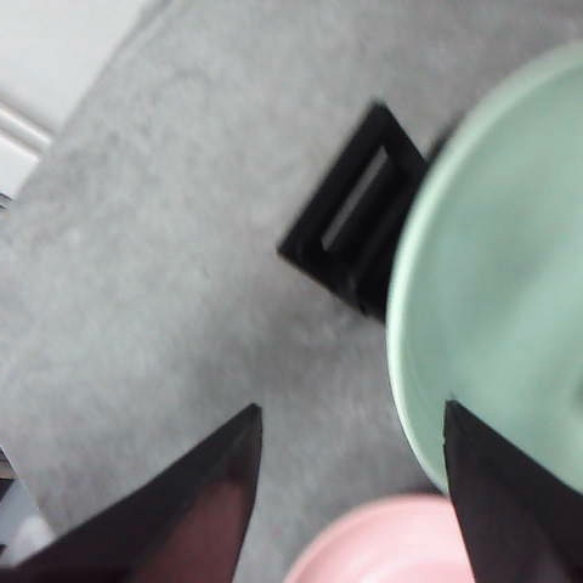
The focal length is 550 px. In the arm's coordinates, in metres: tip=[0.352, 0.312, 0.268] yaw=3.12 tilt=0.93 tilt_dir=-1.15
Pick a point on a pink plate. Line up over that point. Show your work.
Pink plate: pixel (403, 539)
Spot straight below the gripper: (550, 500)
Gap right in the picture ≈ -0.084 m
Gap up in the picture ≈ -0.021 m
Picture right, in the arm's axes = (cos(yaw), sin(yaw)) = (cos(3.12), sin(3.12)) = (-1.000, 0.022)
Picture up, in the arm's axes = (-sin(yaw), cos(yaw)) = (-0.022, -1.000)
Move = gap right × picture right + gap up × picture up = -0.084 × (-1.000, 0.022) + (-0.021) × (-0.022, -1.000) = (0.084, 0.019) m
Target = tip + move = (0.352, 0.312) + (0.084, 0.019) = (0.436, 0.331) m
Distance to move = √(0.084² + 0.019²) = 0.086 m
Lined up before the move (within 0.02 m)? 0.086 ≥ 0.02, so no
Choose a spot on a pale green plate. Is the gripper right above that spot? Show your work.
Pale green plate: pixel (565, 242)
Spot straight below the gripper: (550, 500)
Gap right in the picture ≈ 0.040 m
Gap up in the picture ≈ 0.099 m
Picture right, in the arm's axes = (cos(yaw), sin(yaw)) = (cos(3.12), sin(3.12)) = (-1.000, 0.022)
Picture up, in the arm's axes = (-sin(yaw), cos(yaw)) = (-0.022, -1.000)
Move = gap right × picture right + gap up × picture up = 0.040 × (-1.000, 0.022) + 0.099 × (-0.022, -1.000) = (-0.042, -0.098) m
Target = tip + move = (0.352, 0.312) + (-0.042, -0.098) = (0.310, 0.214) m
Distance to move = √((-0.042)² + (-0.098)²) = 0.107 m
Lined up (within 0.02 m)? 0.107 ≥ 0.02, so no
